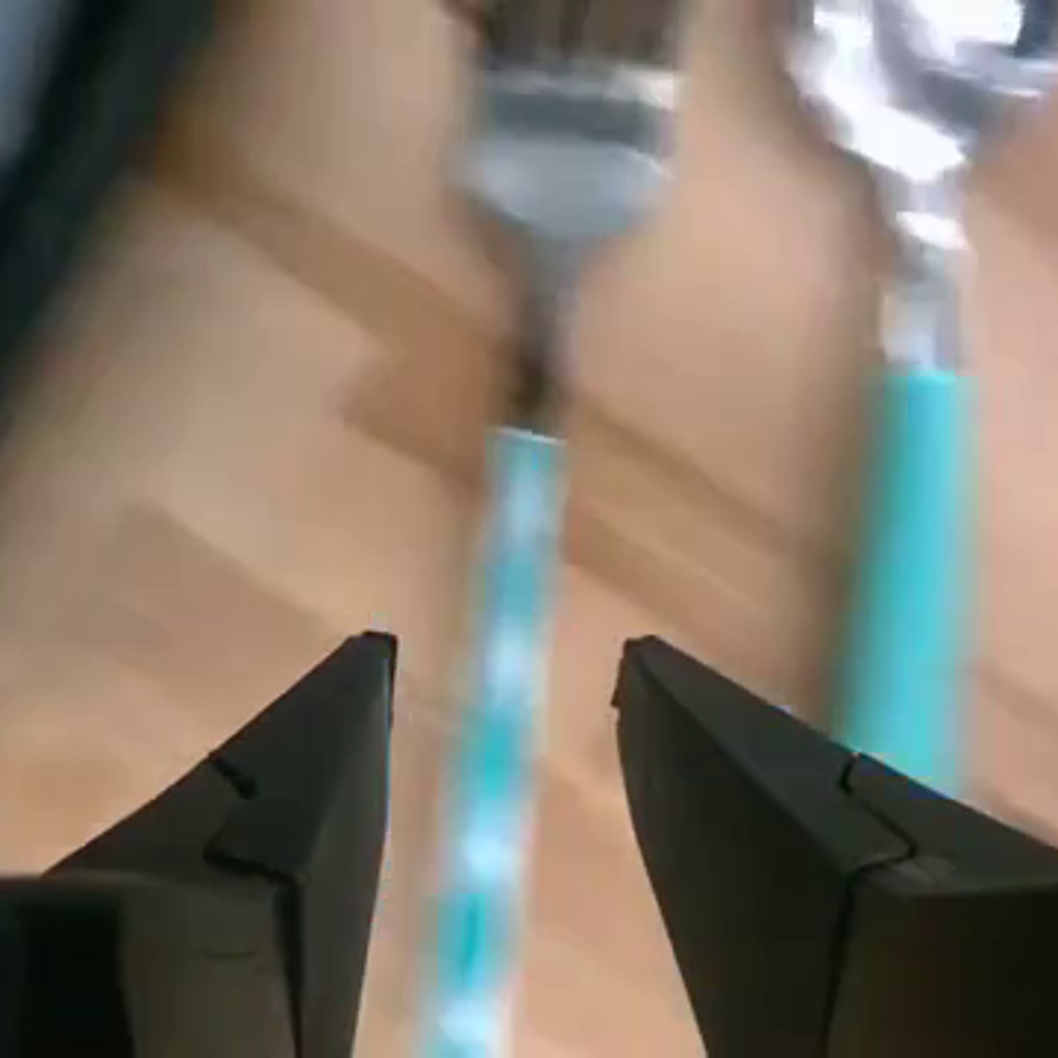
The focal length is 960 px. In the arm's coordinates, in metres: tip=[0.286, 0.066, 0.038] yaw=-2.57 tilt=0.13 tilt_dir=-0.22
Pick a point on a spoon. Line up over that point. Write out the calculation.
Spoon: at (909, 295)
Where the gripper would land: (529, 549)
Error right in the picture ~ 0.062 m
Error up in the picture ~ 0.043 m
Picture right, in the arm's axes = (cos(yaw), sin(yaw)) = (cos(-2.57), sin(-2.57)) = (-0.841, -0.541)
Picture up, in the arm's axes = (-sin(yaw), cos(yaw)) = (0.541, -0.841)
Move = error right * picture right + error up * picture up = 0.062 * (-0.841, -0.541) + 0.043 * (0.541, -0.841) = (-0.029, -0.070) m
New position = tip + move = (0.286, 0.066) + (-0.029, -0.070) = (0.257, -0.004) m
Length of the move = sqrt((-0.029)**2 + (-0.070)**2) = 0.076 m
Already lined up (within 0.02 m)? 0.076 >= 0.02, so no
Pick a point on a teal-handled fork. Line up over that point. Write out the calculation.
Teal-handled fork: at (509, 559)
Where the gripper would land: (529, 549)
Error right in the picture ~ -0.003 m
Error up in the picture ~ -0.001 m
Picture right, in the arm's axes = (cos(yaw), sin(yaw)) = (cos(-2.57), sin(-2.57)) = (-0.841, -0.541)
Picture up, in the arm's axes = (-sin(yaw), cos(yaw)) = (0.541, -0.841)
Move = error right * picture right + error up * picture up = -0.003 * (-0.841, -0.541) + (-0.001) * (0.541, -0.841) = (0.002, 0.002) m
New position = tip + move = (0.286, 0.066) + (0.002, 0.002) = (0.288, 0.068) m
Length of the move = sqrt(0.002**2 + 0.002**2) = 0.003 m
Already lined up (within 0.02 m)? 0.003 < 0.02, so yes
